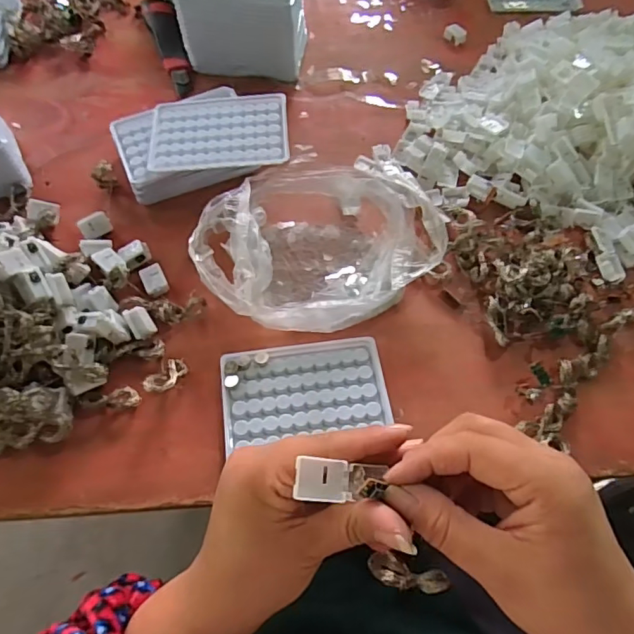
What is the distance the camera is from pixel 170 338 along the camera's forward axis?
435 mm

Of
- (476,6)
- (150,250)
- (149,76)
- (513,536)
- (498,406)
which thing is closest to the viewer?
(513,536)

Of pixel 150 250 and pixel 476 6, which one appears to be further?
pixel 476 6

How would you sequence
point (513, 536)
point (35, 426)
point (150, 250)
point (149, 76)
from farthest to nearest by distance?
point (149, 76) > point (150, 250) > point (35, 426) > point (513, 536)

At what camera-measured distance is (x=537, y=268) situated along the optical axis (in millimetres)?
444

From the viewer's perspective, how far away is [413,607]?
1.277 feet

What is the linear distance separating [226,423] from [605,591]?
10.42 inches

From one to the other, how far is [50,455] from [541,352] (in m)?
0.41

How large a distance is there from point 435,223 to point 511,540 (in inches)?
11.27

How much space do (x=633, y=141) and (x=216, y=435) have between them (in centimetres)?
48.7

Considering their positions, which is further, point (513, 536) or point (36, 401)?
point (36, 401)

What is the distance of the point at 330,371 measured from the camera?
1.349 ft

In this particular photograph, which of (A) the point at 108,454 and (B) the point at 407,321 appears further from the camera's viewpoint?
(B) the point at 407,321

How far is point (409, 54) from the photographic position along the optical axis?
0.63 m

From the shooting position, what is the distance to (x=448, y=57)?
0.63m

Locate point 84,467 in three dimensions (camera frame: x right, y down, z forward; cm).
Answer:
(-17.7, 11.5, 38.1)

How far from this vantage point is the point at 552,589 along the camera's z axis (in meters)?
0.21

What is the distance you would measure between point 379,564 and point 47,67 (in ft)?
2.14

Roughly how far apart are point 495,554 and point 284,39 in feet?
1.75

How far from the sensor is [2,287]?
389 millimetres

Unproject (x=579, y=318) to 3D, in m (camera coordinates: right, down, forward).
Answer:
(0.232, 0.001, 0.441)

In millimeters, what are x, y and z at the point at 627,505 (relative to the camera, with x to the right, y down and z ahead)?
(459, 279, 736)

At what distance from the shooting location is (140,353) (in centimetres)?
42.0
